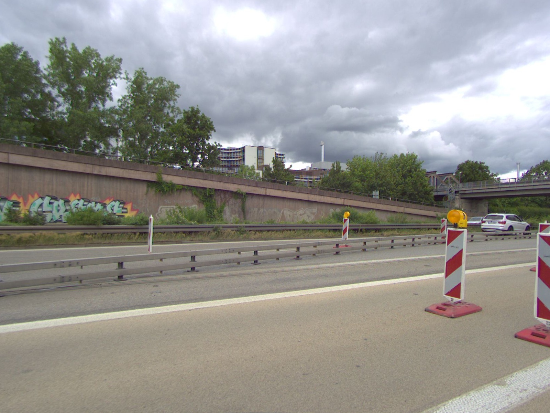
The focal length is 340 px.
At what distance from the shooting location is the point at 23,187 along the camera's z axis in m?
22.4

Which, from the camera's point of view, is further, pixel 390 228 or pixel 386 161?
pixel 386 161

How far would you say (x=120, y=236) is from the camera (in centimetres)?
1432

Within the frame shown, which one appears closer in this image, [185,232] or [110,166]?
[185,232]

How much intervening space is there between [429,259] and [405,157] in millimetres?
62293

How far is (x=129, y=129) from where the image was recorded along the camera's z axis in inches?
1510

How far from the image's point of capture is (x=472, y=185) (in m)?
67.3

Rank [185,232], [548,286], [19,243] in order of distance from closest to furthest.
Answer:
[548,286]
[19,243]
[185,232]

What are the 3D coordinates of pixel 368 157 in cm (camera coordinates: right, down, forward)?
(1963, -1005, 7287)

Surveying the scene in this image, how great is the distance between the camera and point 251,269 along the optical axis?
850cm

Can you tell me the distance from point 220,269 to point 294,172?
40050mm

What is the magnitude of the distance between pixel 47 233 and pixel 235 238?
801 cm

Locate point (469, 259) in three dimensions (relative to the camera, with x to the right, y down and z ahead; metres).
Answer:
(6.19, 1.63, 11.11)

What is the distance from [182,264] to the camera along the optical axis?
8162 mm

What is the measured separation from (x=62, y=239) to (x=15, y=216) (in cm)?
210

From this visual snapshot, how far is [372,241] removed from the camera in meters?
16.9

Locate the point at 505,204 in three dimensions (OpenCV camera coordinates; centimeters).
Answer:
(5281, -42, 8056)

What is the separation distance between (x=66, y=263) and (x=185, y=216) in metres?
10.1

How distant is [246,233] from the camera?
692 inches

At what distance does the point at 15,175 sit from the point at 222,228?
16.1 m

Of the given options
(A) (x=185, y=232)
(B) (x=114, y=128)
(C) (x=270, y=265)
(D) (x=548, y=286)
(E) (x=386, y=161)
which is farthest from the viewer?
(E) (x=386, y=161)

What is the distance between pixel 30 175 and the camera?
22673mm
